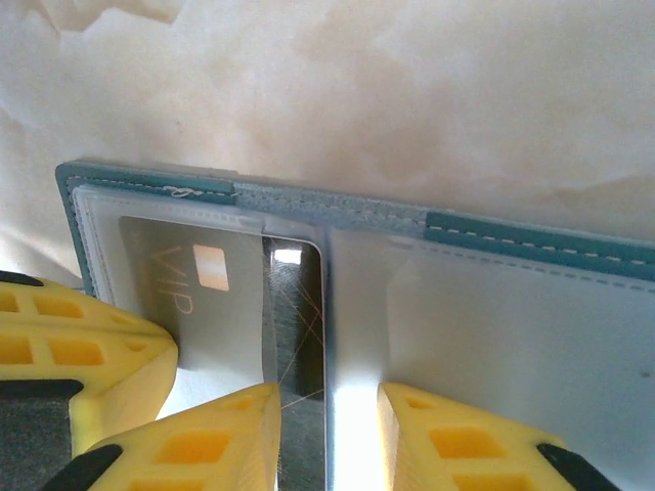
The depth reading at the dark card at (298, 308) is 9.3 cm.
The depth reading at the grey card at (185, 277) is 10.3 cm.
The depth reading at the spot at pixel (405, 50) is 6.7 cm.
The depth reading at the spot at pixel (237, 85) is 8.2 cm.
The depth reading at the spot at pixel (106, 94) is 9.6 cm.
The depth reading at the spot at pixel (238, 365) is 10.7 cm.
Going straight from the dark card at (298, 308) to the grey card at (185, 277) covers 3.2 cm.
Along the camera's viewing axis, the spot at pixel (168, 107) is 9.1 cm out.
